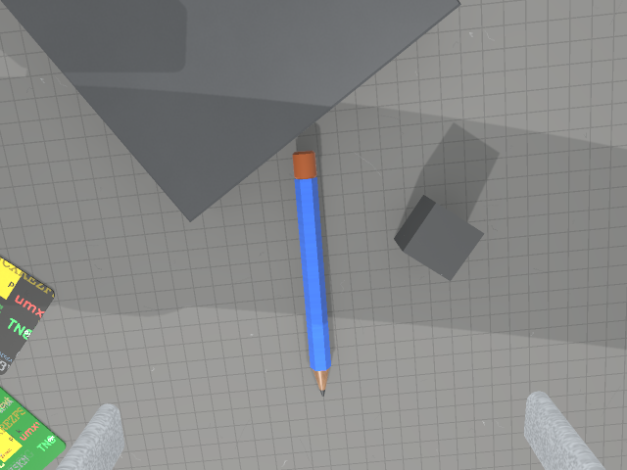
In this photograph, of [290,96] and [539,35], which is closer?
[290,96]

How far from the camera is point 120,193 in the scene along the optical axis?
0.754 ft

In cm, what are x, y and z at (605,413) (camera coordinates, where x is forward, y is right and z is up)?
(25.4, 14.7, -9.0)

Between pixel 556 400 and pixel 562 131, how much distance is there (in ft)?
0.43

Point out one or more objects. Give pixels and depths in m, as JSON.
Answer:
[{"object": "cube", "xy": [437, 238], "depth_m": 0.209}, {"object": "box", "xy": [218, 73], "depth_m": 0.182}, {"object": "pencil", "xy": [313, 264], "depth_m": 0.227}]

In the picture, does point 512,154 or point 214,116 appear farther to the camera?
point 512,154

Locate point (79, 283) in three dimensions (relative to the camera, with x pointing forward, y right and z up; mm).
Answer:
(239, -111, -23)

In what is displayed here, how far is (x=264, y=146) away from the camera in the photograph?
187 millimetres

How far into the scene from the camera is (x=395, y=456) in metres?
0.26

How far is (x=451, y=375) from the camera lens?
249 millimetres

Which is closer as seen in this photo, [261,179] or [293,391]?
[261,179]

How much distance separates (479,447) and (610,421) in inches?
2.64

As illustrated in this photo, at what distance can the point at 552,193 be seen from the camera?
23.0cm

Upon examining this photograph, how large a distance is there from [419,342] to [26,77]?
215 mm

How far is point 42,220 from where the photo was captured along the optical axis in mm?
232

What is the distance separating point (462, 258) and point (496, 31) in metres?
0.10

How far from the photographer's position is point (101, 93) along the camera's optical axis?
0.18m

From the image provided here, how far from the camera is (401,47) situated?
0.590ft
